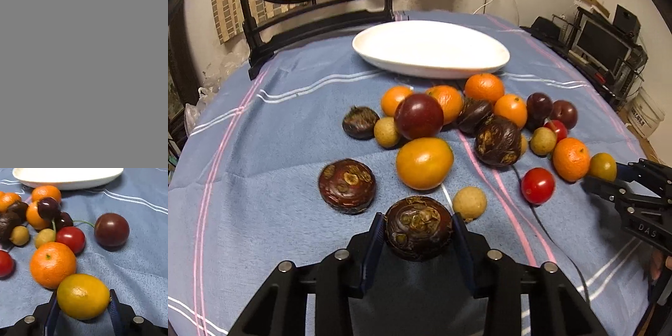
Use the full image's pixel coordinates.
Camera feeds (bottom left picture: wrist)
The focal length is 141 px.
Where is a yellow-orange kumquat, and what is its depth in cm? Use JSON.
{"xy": [83, 296], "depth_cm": 9.5}
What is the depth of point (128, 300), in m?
0.126
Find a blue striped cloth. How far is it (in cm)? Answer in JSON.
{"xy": [152, 262], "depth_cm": 15.5}
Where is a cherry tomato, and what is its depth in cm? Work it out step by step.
Pixel: (70, 239)
Endpoints: (59, 229), (84, 246)
Apparent size = √((84 - 59)² + (246 - 229)²) = 30 px
Physical size ≈ 3.2 cm
Depth = focal length × physical size / apparent size = 141 × 3.2 / 30 = 15.0 cm
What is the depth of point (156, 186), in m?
0.281
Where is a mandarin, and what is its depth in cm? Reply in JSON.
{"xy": [53, 264], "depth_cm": 11.5}
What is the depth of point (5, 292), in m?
0.128
